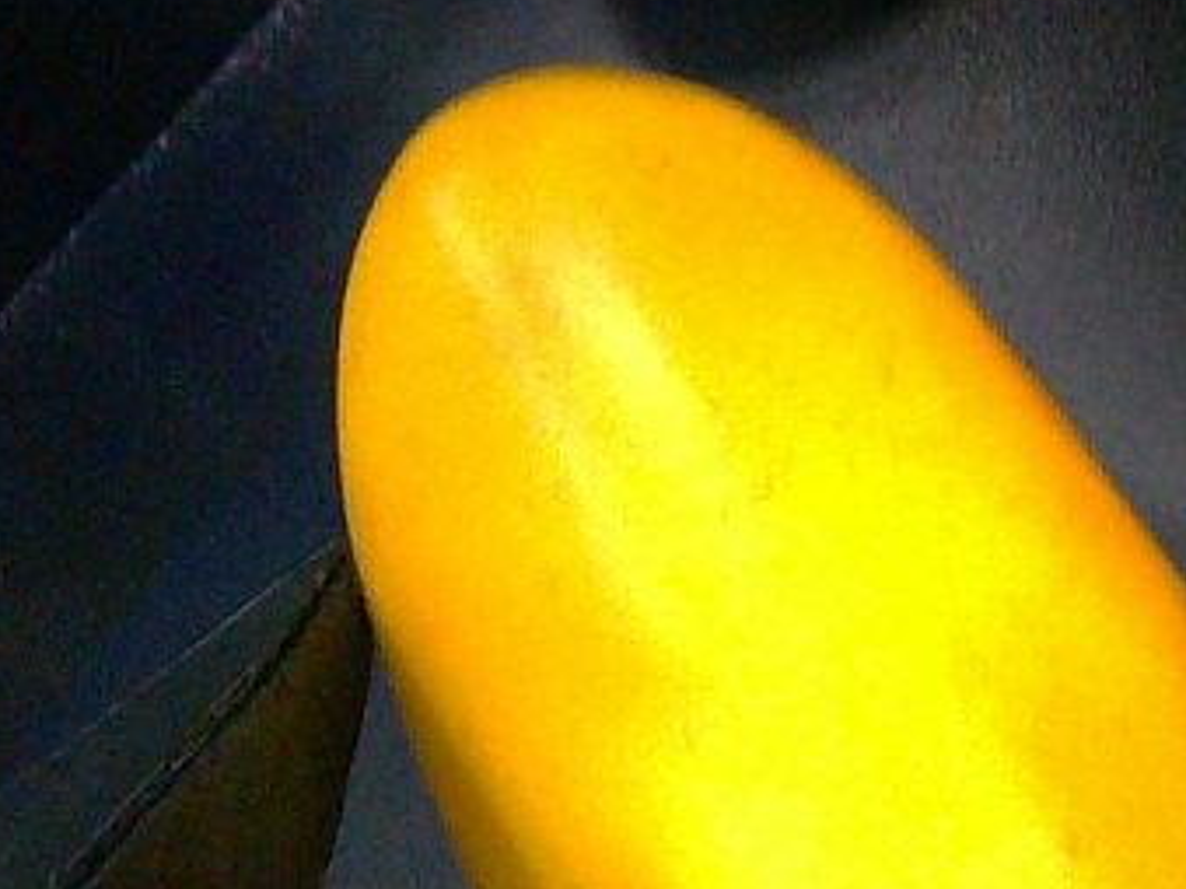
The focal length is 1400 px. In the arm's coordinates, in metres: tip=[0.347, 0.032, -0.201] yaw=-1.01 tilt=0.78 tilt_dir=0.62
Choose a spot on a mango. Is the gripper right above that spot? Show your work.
Mango: pixel (802, 638)
Spot straight below the gripper: (908, 581)
Gap right in the image ≈ -0.006 m
Gap up in the image ≈ -0.004 m
Image right, in the arm's axes = (cos(yaw), sin(yaw)) = (cos(-1.01), sin(-1.01)) = (0.532, -0.847)
Image up, in the arm's axes = (-sin(yaw), cos(yaw)) = (0.847, 0.532)
Move = gap right × image right + gap up × image up = -0.006 × (0.532, -0.847) + (-0.004) × (0.847, 0.532) = (-0.007, 0.003) m
Goal = tip + move = (0.347, 0.032) + (-0.007, 0.003) = (0.340, 0.035) m
Length of the move = √((-0.007)² + 0.003²) = 0.008 m
Lined up (within 0.02 m)? 0.008 < 0.02, so yes
